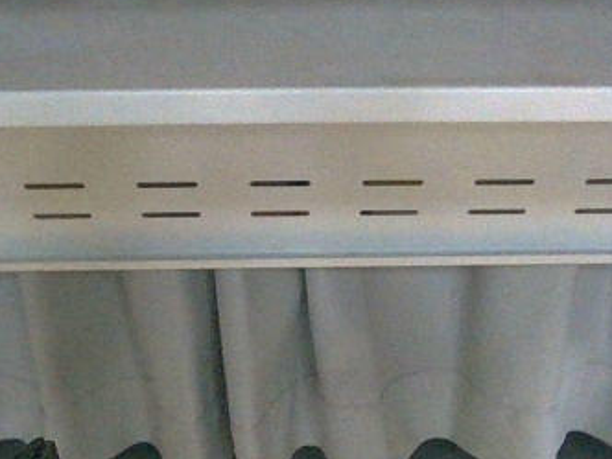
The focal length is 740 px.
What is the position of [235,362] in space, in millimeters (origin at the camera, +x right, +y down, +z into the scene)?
(-68, 127, 693)

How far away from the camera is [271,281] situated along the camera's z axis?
672mm

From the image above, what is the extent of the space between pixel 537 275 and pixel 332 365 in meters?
0.216

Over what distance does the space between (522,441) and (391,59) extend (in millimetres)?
426

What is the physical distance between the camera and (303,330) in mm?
737

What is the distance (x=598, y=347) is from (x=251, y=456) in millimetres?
374

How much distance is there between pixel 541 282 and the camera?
66.2 cm

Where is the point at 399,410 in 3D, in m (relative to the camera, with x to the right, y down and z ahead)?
(0.097, 0.190, 0.767)

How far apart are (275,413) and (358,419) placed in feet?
0.279

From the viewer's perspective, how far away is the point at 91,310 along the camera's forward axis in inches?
28.39

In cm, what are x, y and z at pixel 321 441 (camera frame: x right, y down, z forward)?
(1.7, 23.1, 78.7)

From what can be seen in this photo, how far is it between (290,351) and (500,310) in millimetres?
209

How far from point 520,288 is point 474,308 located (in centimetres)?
7.1

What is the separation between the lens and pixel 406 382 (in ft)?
2.513

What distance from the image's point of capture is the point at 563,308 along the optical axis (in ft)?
2.256

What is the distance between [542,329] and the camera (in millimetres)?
699

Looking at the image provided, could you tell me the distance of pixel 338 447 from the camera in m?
0.762

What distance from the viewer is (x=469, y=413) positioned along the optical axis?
0.751 metres
